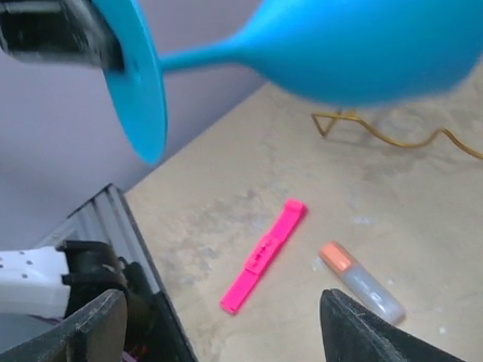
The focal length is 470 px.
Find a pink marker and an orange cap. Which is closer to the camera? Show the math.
Pink marker: at (268, 247), depth ≈ 57.0 cm
Orange cap: at (335, 255), depth ≈ 51.4 cm
Depths: 51.4 < 57.0
Answer: orange cap
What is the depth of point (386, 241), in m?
0.51
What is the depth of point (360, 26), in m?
0.20
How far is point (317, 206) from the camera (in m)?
0.58
